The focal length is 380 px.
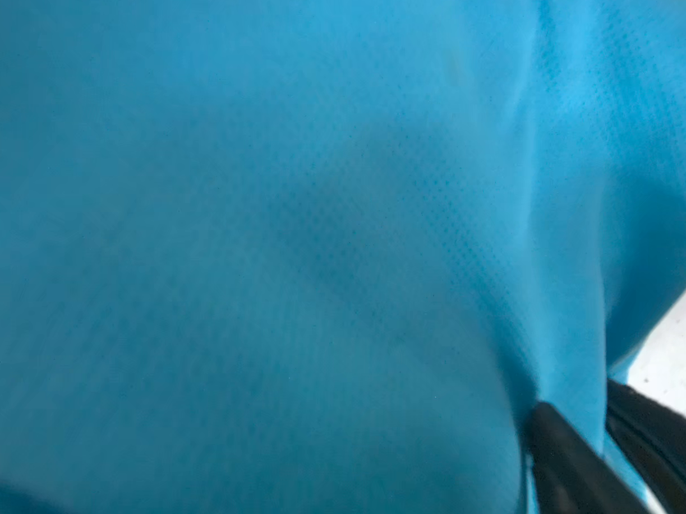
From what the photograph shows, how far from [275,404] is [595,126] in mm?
96

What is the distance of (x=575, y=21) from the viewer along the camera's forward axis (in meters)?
0.077

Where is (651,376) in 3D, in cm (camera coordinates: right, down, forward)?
(12.3, 4.5, 14.1)

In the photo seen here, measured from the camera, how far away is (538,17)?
0.078 metres

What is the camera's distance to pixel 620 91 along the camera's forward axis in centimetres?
8.1

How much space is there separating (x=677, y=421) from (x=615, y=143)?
2.66 inches

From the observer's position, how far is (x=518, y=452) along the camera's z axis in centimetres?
8.8

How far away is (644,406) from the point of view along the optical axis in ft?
0.318

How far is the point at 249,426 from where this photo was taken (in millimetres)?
76

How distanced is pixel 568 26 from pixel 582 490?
0.295 feet

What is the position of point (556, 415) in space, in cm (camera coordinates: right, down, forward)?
(4.8, 3.3, 8.3)

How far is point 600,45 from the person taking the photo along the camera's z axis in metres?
0.078

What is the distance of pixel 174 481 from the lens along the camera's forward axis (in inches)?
2.93

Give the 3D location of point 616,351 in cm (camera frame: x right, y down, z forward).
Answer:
(8.9, 2.9, 11.6)

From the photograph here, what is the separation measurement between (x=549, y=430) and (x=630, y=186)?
0.064m

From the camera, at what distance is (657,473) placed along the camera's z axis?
9.4cm
